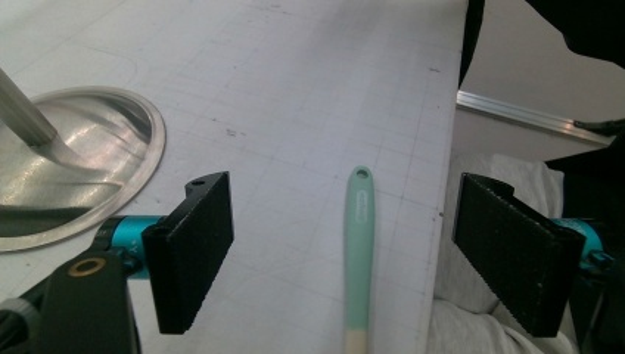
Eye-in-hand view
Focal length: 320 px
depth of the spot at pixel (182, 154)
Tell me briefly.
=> 233 mm.
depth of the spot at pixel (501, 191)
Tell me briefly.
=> 88 mm.
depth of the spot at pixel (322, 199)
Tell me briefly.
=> 213 mm.
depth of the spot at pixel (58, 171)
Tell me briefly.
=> 213 mm.
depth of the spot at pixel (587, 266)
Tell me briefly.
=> 72 mm.
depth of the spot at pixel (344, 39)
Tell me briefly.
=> 330 mm.
